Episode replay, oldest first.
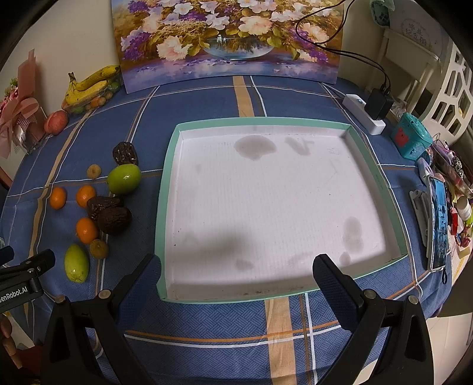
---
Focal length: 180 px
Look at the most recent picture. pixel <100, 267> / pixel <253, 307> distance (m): 0.192
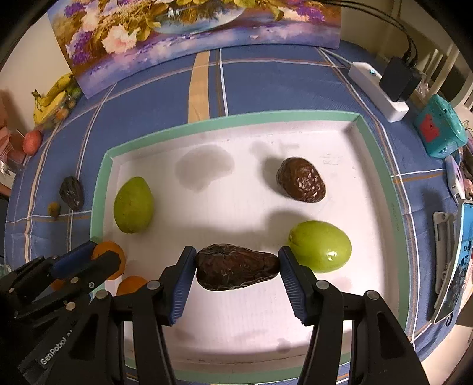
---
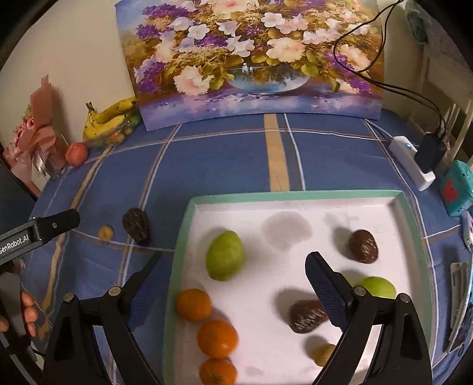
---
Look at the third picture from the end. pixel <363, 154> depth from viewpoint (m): 0.234
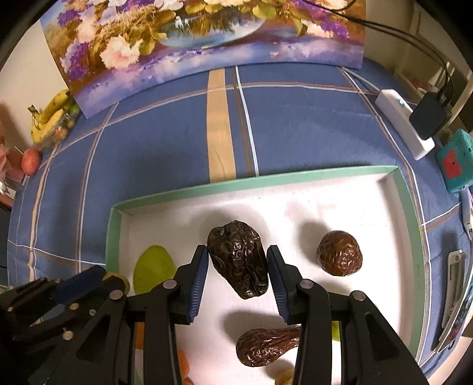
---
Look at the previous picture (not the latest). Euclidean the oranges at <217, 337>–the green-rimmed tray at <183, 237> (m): 0.115
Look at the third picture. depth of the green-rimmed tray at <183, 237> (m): 0.197
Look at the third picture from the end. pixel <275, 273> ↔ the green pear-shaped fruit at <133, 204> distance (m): 0.124
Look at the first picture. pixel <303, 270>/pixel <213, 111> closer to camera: pixel <303, 270>
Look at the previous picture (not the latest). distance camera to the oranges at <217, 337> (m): 0.125
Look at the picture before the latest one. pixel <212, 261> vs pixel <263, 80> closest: pixel <212, 261>
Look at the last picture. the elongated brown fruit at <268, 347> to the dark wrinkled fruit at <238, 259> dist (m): 0.070
